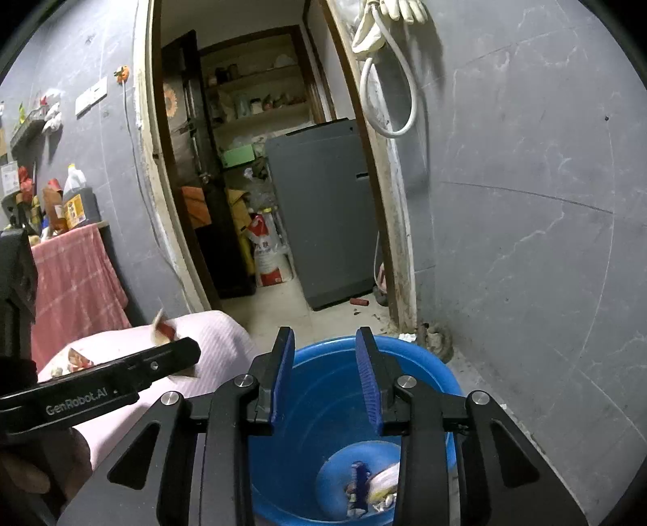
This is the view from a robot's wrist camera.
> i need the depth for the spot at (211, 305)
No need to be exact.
The spot at (211, 305) sits about 83 cm away.
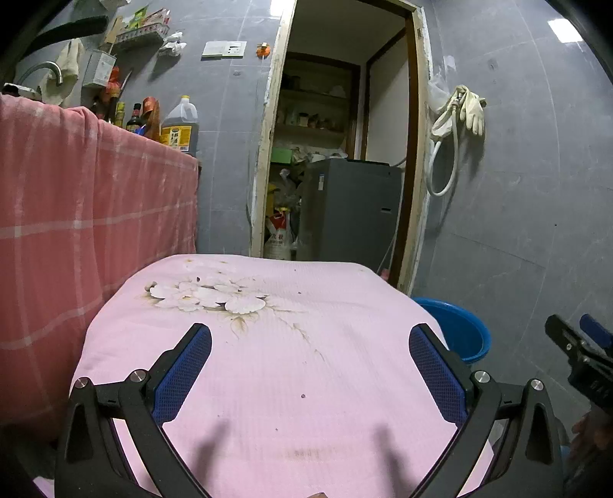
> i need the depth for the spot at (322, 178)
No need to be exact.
The spot at (322, 178) sits about 129 cm away.
